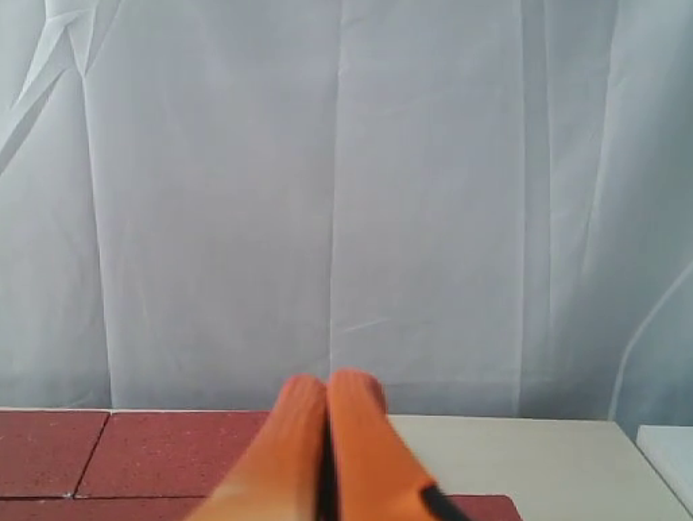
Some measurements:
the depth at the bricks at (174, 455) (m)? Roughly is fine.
0.57 meters
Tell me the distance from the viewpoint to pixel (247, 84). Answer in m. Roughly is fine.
0.65 meters
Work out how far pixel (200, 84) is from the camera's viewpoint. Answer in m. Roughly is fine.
0.65 meters
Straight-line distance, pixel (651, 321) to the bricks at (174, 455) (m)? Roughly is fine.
0.54 meters
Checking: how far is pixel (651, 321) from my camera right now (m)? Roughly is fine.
0.77 meters
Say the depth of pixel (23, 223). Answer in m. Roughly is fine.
0.68 meters
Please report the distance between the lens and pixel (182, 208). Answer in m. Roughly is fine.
0.69 meters
